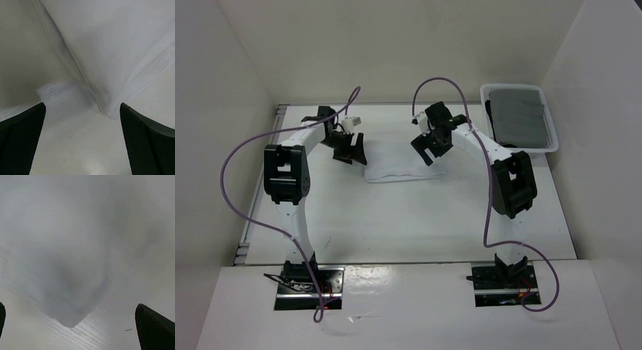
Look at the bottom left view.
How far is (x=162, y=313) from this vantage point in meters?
0.254

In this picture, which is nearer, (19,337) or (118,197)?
(118,197)

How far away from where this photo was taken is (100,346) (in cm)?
25.9

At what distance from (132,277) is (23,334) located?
134 mm

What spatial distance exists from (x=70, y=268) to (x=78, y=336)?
84 millimetres

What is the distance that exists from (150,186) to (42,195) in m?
0.095

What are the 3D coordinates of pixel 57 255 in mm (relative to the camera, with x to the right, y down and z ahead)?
(-28, -7, 214)

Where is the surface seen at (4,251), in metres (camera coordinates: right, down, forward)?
(-0.076, -0.010, 0.205)

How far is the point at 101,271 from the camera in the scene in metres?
0.226

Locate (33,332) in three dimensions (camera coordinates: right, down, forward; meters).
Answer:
(-0.060, 0.078, 0.241)

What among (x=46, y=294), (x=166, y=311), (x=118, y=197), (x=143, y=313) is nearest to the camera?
(x=143, y=313)

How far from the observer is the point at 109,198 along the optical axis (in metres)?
0.203

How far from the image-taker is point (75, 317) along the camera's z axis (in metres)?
0.241

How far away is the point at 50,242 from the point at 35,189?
0.155 ft

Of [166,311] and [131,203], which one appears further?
[166,311]

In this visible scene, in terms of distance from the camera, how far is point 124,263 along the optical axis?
0.742 feet

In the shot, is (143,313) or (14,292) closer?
(143,313)

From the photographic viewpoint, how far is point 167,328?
0.321ft

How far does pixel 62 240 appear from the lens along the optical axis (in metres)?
0.210

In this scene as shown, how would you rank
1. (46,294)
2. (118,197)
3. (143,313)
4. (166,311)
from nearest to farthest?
(143,313)
(118,197)
(46,294)
(166,311)

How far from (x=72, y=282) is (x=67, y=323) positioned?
5.1 cm

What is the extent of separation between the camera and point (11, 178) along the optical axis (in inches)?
7.32

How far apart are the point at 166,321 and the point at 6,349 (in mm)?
201
